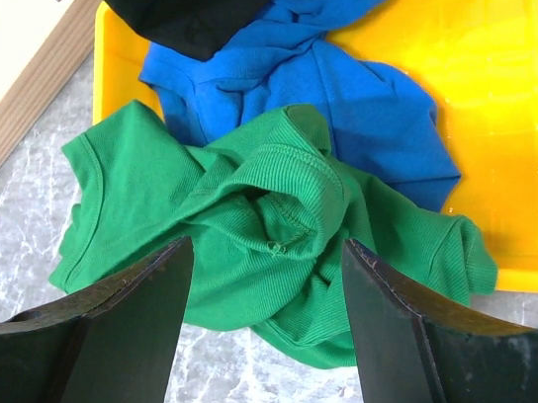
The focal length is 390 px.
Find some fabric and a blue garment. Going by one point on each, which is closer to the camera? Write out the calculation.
Fabric: pixel (267, 205), depth: about 23.7 cm
Blue garment: pixel (278, 62), depth: about 31.4 cm
Depths: 23.7 < 31.4
Closer to the camera: fabric
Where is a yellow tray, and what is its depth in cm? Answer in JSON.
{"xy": [490, 37], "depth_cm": 27.0}
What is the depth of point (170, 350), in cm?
12.3
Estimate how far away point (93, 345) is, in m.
0.073
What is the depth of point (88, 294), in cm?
9.0
